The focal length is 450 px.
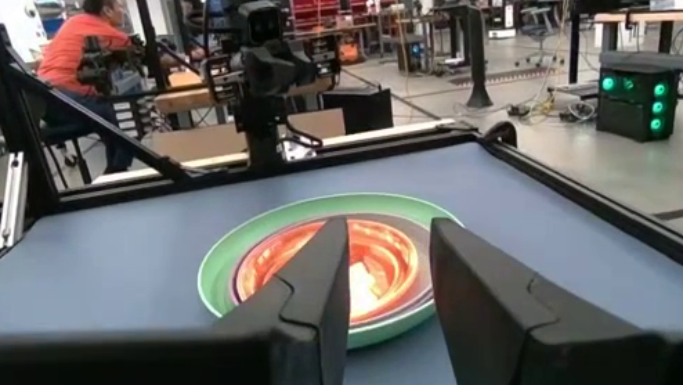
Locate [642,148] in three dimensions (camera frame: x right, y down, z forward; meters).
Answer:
(2.073, -0.300, 3.051)

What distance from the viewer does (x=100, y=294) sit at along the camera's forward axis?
484 mm

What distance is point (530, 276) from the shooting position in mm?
75

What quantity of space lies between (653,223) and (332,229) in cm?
46.2

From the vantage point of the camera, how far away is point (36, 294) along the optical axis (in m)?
0.503

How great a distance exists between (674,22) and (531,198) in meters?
3.445

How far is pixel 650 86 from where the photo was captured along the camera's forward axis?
304.2 cm

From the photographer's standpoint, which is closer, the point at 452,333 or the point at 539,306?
the point at 539,306

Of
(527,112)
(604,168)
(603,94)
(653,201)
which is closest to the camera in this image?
(653,201)

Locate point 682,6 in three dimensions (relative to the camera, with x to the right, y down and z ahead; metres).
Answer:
(2.280, -1.242, 2.907)

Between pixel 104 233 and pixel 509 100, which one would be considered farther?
pixel 509 100

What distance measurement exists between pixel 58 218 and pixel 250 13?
1.511 feet

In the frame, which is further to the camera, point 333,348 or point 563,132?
point 563,132

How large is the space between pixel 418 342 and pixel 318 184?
38.9cm

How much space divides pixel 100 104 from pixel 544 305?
2.302 metres

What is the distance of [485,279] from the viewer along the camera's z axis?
7.4cm

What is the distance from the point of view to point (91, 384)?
0.037m

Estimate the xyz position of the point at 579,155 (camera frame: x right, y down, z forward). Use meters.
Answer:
(1.657, -0.255, 3.091)

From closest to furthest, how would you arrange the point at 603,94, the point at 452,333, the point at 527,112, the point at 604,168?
the point at 452,333, the point at 604,168, the point at 603,94, the point at 527,112

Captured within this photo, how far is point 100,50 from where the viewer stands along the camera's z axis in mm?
2003

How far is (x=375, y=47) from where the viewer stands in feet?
18.757

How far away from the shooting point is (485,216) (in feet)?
1.750

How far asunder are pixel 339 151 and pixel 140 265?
0.405 metres
